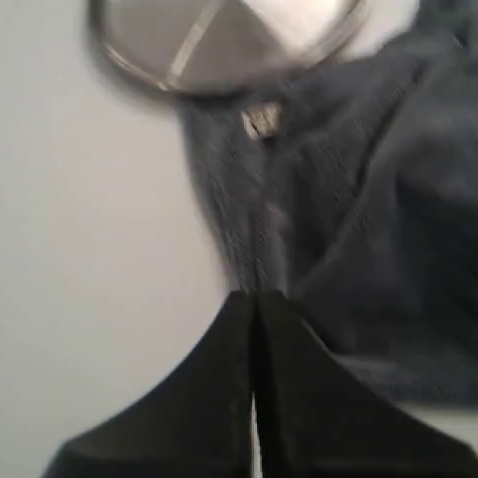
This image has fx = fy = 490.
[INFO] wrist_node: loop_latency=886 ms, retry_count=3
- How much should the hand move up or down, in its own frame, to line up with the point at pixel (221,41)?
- up 6.5 cm
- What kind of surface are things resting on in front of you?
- A plain, pale surface
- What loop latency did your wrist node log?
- 886 ms
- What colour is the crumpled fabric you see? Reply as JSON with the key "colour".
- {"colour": "dark blue-grey"}
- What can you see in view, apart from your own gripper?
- Dark cloth, a round-rimmed object, a pale surface
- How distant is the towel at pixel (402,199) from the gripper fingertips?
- 19.9 cm
